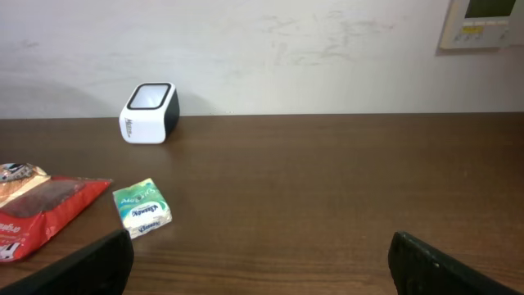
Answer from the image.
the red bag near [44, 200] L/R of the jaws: left
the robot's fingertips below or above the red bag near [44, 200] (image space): below
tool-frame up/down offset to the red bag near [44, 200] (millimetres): down 128
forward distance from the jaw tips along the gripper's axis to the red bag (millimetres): 200
